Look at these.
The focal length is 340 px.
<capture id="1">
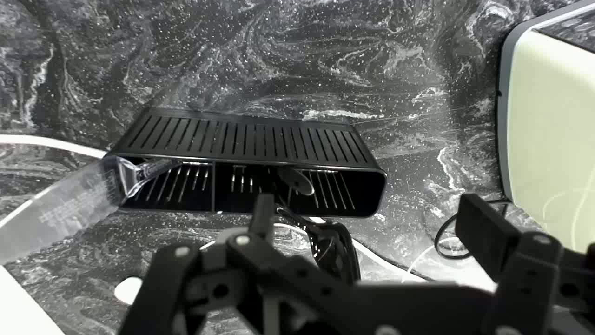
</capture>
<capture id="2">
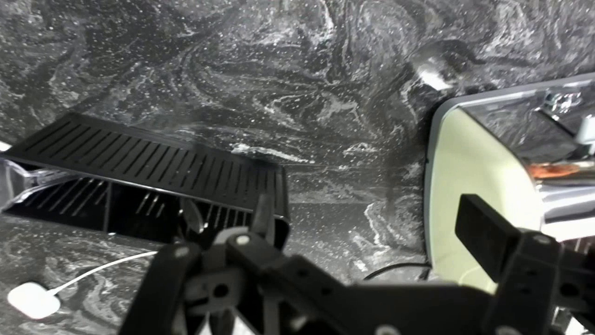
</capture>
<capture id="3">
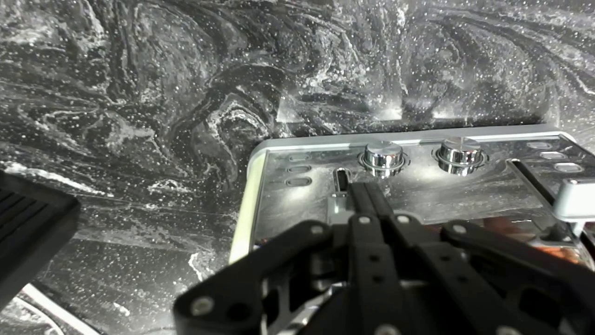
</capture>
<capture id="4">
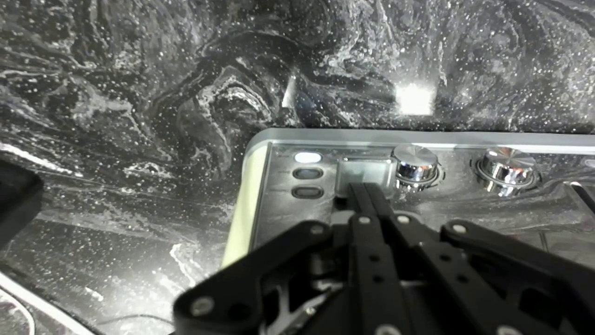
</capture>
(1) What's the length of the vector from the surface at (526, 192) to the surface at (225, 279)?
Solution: 19.0 centimetres
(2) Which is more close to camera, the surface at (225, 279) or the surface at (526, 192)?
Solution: The surface at (225, 279)
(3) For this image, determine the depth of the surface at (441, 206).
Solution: 19.9 centimetres
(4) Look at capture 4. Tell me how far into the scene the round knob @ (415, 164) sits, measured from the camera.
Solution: 19.8 centimetres
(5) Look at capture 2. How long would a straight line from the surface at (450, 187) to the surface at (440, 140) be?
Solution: 5.3 centimetres
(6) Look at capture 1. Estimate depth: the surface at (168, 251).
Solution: 10.7 centimetres
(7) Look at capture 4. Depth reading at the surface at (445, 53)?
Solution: 22.5 centimetres
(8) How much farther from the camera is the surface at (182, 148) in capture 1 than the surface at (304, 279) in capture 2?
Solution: 22.6 centimetres
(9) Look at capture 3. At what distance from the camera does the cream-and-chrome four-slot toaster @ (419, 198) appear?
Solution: 23.5 centimetres
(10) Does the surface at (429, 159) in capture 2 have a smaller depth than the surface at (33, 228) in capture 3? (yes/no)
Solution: No
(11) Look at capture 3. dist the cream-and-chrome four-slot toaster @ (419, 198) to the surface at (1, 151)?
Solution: 37.0 centimetres
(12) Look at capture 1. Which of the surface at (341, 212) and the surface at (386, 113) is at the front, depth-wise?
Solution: The surface at (341, 212)
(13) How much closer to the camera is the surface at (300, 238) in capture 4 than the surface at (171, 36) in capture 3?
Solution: 15.6 centimetres
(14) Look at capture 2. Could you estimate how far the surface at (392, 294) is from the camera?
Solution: 9.2 centimetres
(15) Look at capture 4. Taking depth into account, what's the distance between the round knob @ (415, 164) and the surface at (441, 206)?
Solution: 2.9 centimetres
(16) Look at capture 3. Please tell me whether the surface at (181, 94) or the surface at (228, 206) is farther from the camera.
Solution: The surface at (228, 206)
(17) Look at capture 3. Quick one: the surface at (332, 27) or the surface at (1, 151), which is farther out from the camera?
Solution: The surface at (1, 151)
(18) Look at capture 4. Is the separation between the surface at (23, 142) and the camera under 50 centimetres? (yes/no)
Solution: Yes
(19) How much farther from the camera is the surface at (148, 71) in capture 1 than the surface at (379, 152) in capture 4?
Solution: 14.2 centimetres
